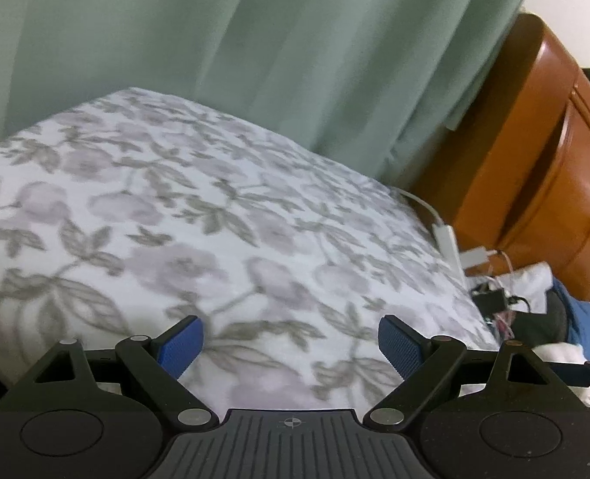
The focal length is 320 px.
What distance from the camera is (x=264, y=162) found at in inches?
18.73

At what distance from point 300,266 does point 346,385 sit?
0.123 m

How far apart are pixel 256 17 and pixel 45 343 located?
23.26 inches

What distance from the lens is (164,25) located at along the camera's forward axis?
48.3cm

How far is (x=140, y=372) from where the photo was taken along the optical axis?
0.075 m

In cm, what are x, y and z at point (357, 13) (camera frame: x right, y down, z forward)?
(11.8, -42.6, 49.4)

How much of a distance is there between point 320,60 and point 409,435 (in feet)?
2.014

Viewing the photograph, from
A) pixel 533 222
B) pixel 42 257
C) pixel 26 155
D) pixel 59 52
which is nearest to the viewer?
pixel 42 257

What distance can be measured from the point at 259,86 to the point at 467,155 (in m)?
0.424

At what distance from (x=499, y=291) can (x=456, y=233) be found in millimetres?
150

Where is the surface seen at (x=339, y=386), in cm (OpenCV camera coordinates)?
(3.0, 10.0, 20.3)

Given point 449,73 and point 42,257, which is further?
point 449,73

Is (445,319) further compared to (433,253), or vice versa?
(433,253)

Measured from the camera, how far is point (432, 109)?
22.65 inches

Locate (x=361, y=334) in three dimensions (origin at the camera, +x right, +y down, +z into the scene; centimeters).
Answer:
(5.6, 7.9, 25.9)

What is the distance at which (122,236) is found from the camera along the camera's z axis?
22.0cm

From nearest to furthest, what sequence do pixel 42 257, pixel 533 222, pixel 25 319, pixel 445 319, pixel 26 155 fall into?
pixel 25 319, pixel 42 257, pixel 26 155, pixel 445 319, pixel 533 222

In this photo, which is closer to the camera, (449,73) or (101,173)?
(101,173)

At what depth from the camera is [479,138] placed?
1.758 ft

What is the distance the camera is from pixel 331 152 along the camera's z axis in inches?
25.77

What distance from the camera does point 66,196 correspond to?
0.715 ft

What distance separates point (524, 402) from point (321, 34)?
61.6 cm

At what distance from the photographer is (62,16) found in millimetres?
387
